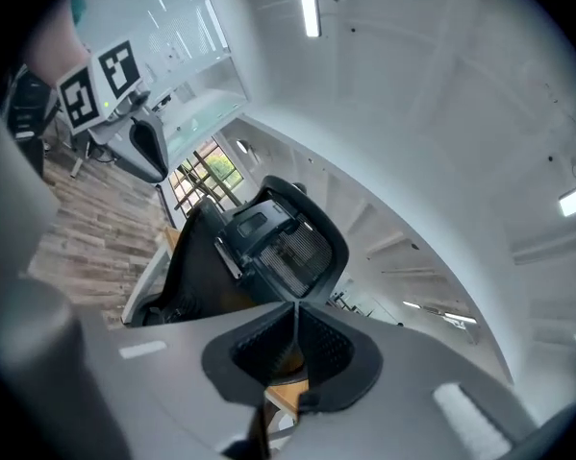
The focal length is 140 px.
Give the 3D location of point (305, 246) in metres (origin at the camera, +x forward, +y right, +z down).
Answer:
(0.280, 0.034, 0.032)

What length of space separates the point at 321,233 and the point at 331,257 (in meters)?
0.05

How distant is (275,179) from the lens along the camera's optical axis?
296mm

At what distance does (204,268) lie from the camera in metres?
0.32

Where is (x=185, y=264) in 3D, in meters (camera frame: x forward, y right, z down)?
(0.374, -0.303, 0.100)

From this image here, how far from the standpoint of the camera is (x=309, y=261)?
0.28 metres

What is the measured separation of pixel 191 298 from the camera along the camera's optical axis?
0.36 metres

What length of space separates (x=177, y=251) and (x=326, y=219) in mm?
422

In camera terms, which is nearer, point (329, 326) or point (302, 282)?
point (329, 326)

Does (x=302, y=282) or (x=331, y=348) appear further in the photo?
(x=302, y=282)

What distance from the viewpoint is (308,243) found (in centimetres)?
28.0

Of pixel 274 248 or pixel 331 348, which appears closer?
pixel 331 348

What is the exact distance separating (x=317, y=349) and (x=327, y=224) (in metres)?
0.21

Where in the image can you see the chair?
[266,247]

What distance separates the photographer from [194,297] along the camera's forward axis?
1.161 ft

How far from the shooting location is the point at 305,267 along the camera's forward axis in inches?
11.07

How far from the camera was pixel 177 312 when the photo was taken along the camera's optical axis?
0.36 meters

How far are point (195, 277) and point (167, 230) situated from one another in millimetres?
329
